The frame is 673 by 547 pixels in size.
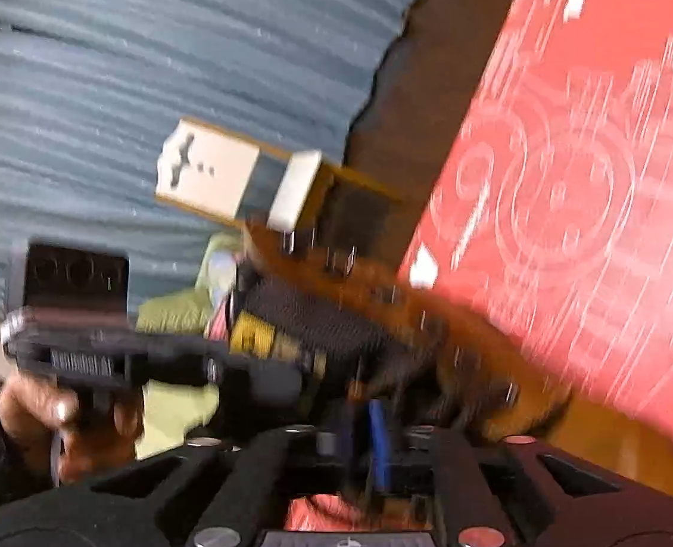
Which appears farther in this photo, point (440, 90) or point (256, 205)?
point (256, 205)

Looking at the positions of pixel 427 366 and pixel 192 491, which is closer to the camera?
pixel 192 491

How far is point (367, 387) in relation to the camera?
0.17 metres

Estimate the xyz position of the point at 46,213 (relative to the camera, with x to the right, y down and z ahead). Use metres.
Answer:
(-1.521, -0.343, 1.970)

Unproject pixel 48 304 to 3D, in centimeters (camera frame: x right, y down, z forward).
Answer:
(-15.1, 1.3, 19.8)

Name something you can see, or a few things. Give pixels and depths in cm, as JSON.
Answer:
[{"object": "blue ribbed cushion", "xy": [146, 53], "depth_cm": 194.4}, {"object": "white-and-wood box", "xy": [236, 179], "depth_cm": 187.4}, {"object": "red sheet", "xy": [653, 202], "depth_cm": 19.6}, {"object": "boot", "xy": [414, 316], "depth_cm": 17.1}]

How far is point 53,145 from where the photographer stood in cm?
190.0

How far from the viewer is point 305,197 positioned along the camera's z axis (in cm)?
159.3

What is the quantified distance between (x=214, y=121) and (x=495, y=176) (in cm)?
213.4

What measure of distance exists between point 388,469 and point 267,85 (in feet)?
7.91

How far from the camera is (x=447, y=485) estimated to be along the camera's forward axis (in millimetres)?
66

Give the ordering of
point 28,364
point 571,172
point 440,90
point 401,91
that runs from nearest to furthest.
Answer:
point 28,364
point 571,172
point 440,90
point 401,91

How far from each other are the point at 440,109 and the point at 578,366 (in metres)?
1.70

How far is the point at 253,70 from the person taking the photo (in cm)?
216.5

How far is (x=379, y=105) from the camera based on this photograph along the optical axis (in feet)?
7.47

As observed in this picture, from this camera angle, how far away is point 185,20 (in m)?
1.96

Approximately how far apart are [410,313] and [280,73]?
2.35 meters

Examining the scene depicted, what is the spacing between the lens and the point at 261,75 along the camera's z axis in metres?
2.19
